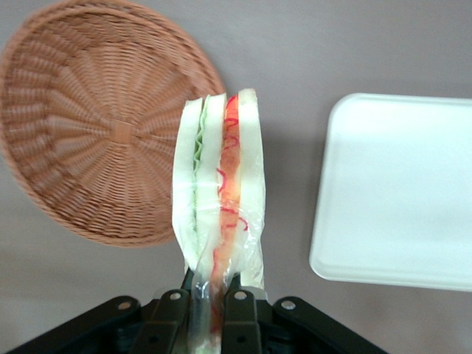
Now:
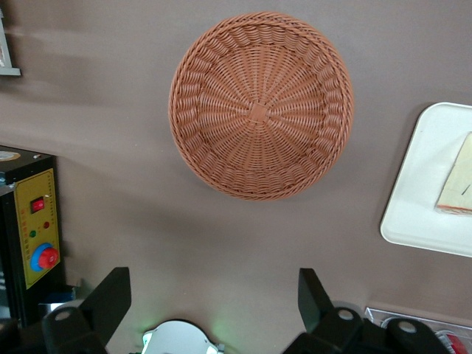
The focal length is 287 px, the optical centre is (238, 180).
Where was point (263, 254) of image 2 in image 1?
hidden
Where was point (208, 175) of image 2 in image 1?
[71, 221]
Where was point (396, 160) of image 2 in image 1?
[315, 175]
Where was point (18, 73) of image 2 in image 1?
out of view
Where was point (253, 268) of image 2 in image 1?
hidden
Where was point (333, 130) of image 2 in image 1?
hidden
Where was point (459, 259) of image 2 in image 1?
[416, 289]
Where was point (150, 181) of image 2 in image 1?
[19, 230]
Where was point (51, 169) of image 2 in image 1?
out of view
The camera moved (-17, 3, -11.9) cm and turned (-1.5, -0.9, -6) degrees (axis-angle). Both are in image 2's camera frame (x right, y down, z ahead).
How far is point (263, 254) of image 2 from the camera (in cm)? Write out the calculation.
In image 1: hidden, so can't triangulate
Depth ≈ 60.3 cm
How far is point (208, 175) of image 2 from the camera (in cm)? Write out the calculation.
In image 1: (71, 221)
Lens distortion: small
With the camera's turn undone = (71, 221) rotated by (1.5, 0.9, 6) degrees = (74, 196)
Parallax in x = 74 - 208 = -134 px
Pixels from centre = 74 - 238 = -164 px
Depth = (focal length · move right - pixels from centre · move ahead) / parallax = (287 · (-17) - (-164) · (-11.9)) / (-134) = (-4879 - 1951.6) / (-134) = -6830.6 / (-134) = 51.0 cm
